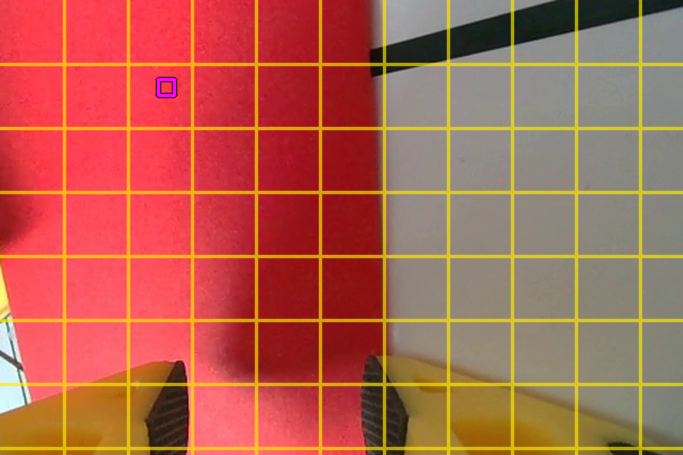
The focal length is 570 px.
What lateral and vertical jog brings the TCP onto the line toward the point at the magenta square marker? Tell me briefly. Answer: Roughly 2.0 centimeters left and 4.1 centimeters up.
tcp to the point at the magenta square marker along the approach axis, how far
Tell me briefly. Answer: Still 3.1 centimeters.
